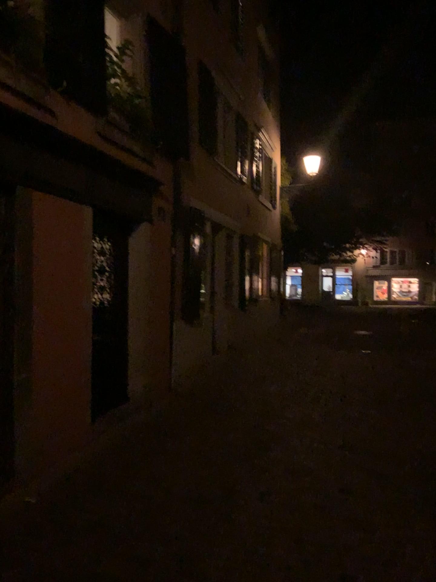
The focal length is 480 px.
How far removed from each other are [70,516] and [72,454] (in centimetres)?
96

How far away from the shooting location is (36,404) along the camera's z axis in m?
3.64

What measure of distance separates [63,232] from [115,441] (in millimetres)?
1839

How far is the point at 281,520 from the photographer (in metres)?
2.96

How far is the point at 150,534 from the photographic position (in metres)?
2.84

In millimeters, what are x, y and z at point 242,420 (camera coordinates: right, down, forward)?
(258, 1352, 4828)

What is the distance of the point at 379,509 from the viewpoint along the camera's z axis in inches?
120

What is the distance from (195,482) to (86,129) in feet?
9.89

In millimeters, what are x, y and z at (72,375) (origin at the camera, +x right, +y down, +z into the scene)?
(-1222, 765, 4102)

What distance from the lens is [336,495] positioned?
3242mm

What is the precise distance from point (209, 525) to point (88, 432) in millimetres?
1816

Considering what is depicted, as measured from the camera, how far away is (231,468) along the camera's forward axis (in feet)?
12.2

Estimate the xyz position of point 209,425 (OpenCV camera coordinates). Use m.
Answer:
(-0.08, 1.35, 4.68)

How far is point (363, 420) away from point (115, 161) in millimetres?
3501

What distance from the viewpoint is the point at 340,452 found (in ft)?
13.0

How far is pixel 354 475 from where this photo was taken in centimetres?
355

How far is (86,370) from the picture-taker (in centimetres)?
429
